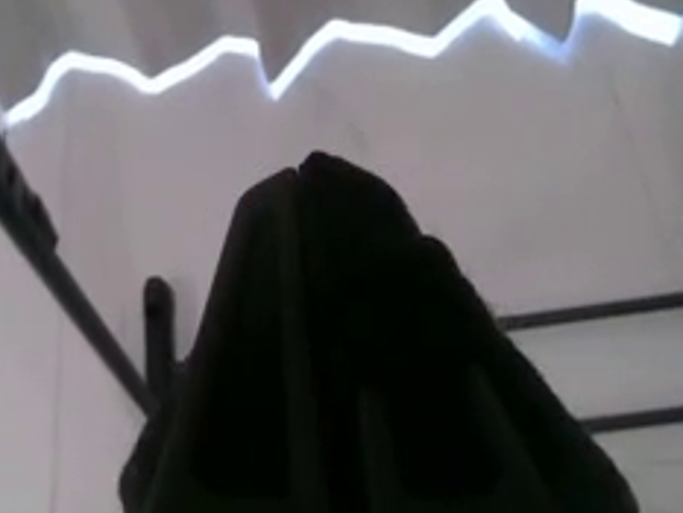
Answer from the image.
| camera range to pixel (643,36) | 143cm |
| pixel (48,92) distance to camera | 142cm |
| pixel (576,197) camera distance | 132cm |
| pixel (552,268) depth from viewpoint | 127cm |
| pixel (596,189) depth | 132cm |
